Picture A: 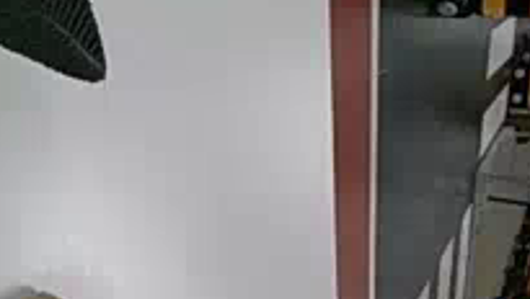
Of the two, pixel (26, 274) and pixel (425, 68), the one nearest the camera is pixel (26, 274).
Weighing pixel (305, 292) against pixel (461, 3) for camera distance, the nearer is pixel (305, 292).
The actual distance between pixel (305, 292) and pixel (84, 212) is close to 0.32 m.
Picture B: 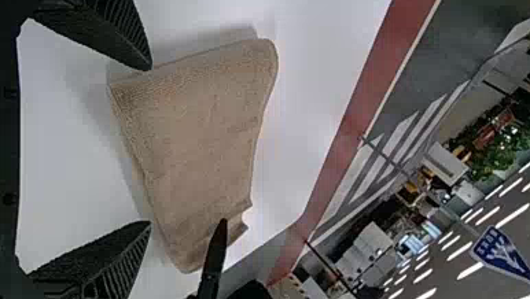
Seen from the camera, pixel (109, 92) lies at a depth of 0.27 m.
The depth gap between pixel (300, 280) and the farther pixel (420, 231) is 2.46 m.
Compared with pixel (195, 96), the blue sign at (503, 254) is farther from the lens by 2.29 m.
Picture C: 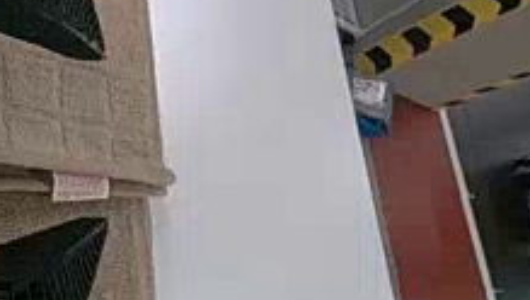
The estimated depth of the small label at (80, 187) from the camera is 0.26 m.
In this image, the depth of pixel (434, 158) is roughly 2.79 m.
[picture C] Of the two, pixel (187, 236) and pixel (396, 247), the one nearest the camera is pixel (187, 236).
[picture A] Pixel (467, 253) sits 6.32 m from the camera.
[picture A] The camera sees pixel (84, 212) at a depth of 0.33 m.
